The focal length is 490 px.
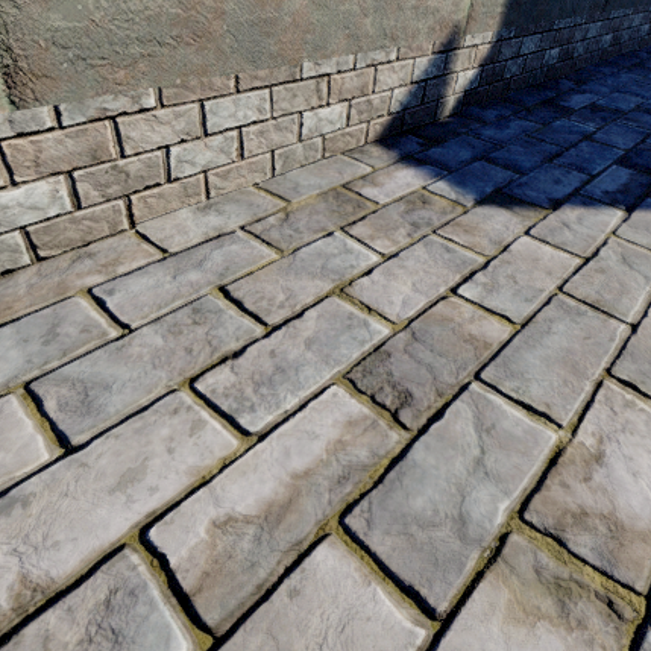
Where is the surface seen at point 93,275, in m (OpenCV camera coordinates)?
(-0.82, -0.18, 1.72)

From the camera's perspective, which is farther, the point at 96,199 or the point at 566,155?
the point at 566,155

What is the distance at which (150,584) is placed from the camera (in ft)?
3.25

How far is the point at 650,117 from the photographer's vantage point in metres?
3.77

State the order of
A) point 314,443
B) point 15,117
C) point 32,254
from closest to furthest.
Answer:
point 314,443, point 15,117, point 32,254

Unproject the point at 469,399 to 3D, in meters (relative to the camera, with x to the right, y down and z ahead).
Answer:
(0.41, 0.20, 1.39)

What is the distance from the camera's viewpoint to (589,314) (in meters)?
1.73

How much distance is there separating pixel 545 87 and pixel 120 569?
4703 mm

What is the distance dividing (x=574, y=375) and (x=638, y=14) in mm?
6215

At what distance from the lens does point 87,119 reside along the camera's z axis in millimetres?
1609

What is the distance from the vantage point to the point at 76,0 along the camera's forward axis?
4.59ft

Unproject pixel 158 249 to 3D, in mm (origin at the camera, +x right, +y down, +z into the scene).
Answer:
(-657, -306, 1897)

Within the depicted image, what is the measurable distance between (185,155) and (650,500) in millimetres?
1930

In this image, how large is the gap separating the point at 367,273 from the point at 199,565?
1145 millimetres

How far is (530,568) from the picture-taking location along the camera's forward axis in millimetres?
1089

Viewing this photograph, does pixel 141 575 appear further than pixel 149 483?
No

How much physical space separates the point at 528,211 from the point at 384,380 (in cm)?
143

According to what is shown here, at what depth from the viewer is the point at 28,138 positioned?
1512 millimetres

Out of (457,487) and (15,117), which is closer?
(457,487)

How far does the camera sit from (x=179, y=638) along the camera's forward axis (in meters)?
0.93

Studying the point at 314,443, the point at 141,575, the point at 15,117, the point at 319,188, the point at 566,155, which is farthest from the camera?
the point at 566,155

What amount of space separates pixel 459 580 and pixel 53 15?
183 centimetres

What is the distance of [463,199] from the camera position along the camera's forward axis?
7.80ft
